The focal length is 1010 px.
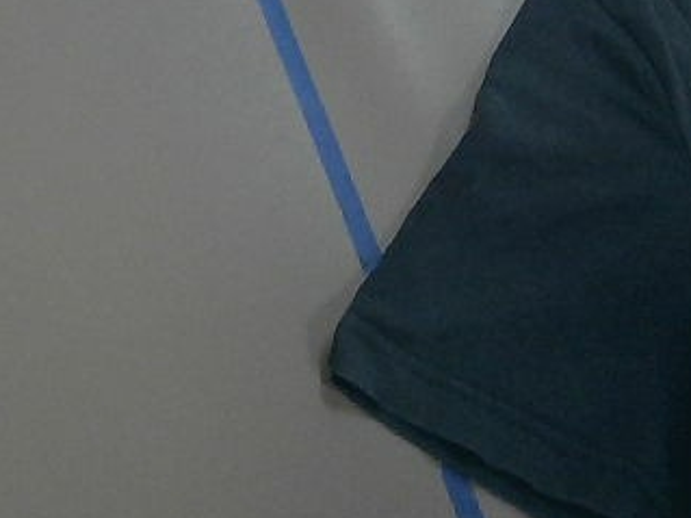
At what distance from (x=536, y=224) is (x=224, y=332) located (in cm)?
14.4

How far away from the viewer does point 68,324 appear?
0.384 metres

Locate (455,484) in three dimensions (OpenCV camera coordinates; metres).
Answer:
(0.042, 0.087, 0.401)

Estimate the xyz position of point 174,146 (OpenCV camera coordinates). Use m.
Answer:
(-0.072, -0.047, 0.417)

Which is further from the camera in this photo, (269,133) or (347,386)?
(269,133)

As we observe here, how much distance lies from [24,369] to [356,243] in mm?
142

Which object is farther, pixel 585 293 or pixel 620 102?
pixel 620 102

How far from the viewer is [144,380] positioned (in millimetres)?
384

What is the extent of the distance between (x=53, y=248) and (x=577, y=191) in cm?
22.7

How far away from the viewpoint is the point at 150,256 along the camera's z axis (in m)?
0.400

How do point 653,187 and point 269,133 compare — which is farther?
point 653,187

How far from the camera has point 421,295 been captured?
0.418 m

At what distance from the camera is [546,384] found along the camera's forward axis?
1.378ft

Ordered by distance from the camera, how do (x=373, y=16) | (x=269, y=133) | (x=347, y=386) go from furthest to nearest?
(x=373, y=16)
(x=269, y=133)
(x=347, y=386)

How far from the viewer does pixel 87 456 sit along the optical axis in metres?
0.371

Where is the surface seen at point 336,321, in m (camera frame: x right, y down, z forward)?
(-0.004, 0.025, 0.411)

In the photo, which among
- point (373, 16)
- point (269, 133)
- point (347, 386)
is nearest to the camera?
point (347, 386)

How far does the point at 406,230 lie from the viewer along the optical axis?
0.428m

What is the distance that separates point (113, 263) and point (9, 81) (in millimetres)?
91

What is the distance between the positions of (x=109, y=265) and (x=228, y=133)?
0.077 metres

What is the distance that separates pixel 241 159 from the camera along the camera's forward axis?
422 millimetres

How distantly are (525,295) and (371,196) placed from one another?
0.076 m

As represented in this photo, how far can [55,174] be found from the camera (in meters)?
0.401
